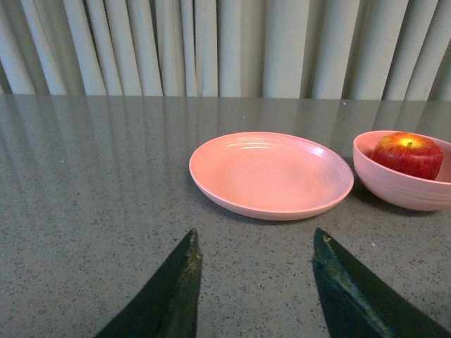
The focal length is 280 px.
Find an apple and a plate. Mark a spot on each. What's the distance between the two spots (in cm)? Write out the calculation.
Apple: pixel (411, 154), depth ≈ 30.2 cm
Plate: pixel (275, 176), depth ≈ 36.5 cm
Gap across the image ≈ 13.9 cm
Depth gap = 36.5 - 30.2 = 6.3 cm
Total distance = √(gap across the image² + depth gap²) = √(13.9² + 6.3²) = 15.3 cm
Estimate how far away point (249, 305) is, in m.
0.206
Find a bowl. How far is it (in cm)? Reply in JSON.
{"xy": [407, 191], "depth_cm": 27.4}
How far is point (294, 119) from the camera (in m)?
0.586
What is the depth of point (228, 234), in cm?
27.3
